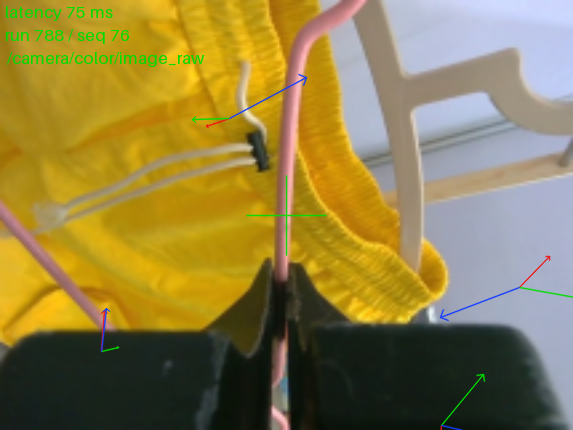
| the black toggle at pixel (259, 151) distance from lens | 22 cm. |
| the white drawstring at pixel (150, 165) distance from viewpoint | 23 cm. |
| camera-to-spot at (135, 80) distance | 21 cm. |
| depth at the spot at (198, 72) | 21 cm. |
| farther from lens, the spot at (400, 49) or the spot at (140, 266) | The spot at (400, 49). |
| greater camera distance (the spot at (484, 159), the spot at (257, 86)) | The spot at (484, 159). |
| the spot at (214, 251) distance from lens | 31 cm. |
